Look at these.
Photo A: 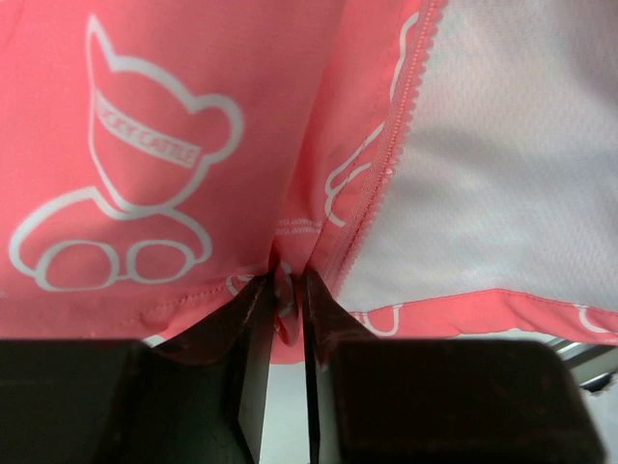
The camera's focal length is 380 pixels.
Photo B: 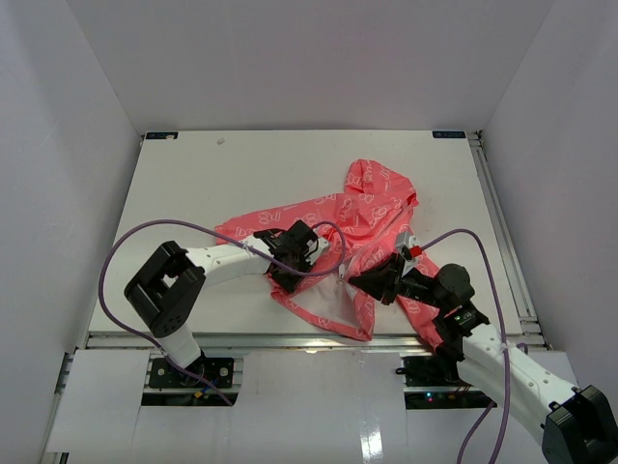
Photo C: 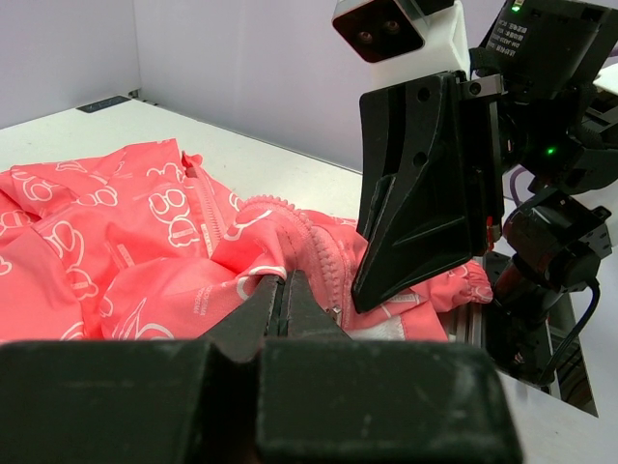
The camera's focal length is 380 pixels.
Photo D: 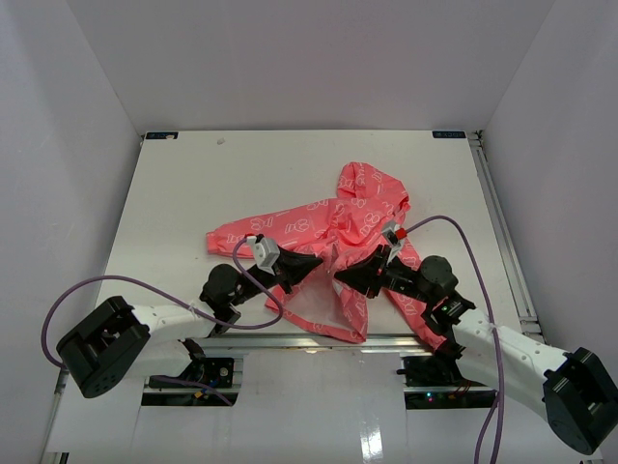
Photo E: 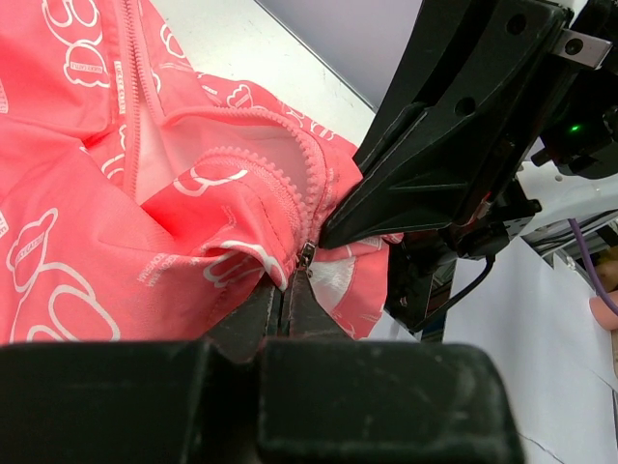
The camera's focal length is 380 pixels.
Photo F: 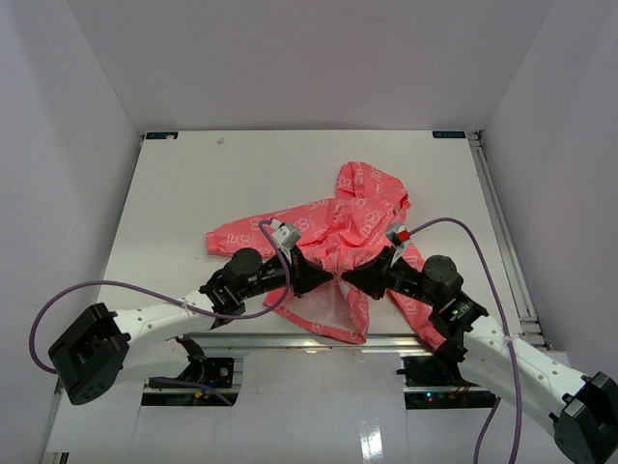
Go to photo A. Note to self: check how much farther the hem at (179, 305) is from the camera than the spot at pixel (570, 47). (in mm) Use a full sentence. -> The extra depth of the hem at (179, 305) over the spot at pixel (570, 47) is 51 mm.
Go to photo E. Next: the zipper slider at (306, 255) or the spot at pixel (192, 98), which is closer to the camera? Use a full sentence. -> The zipper slider at (306, 255) and the spot at pixel (192, 98) differ in depth, and the closer of them is the zipper slider at (306, 255).
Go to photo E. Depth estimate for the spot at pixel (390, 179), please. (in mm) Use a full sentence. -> The z-distance from the camera to the spot at pixel (390, 179) is 160 mm.
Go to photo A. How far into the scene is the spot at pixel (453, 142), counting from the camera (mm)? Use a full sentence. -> The picture puts the spot at pixel (453, 142) at a depth of 120 mm.
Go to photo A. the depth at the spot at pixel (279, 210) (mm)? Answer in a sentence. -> The camera's distance to the spot at pixel (279, 210) comes out to 133 mm.
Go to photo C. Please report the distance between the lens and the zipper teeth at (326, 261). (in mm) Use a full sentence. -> Relative to the camera, the zipper teeth at (326, 261) sits at a depth of 167 mm.
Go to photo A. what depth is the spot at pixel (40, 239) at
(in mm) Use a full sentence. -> Measured from the camera, the spot at pixel (40, 239) is 134 mm away.
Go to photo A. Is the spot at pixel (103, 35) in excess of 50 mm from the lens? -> Yes
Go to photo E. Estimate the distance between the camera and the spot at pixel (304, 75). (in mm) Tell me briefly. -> The spot at pixel (304, 75) sits 547 mm from the camera.
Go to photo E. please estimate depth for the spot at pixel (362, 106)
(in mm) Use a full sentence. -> The range from the camera to the spot at pixel (362, 106) is 602 mm.
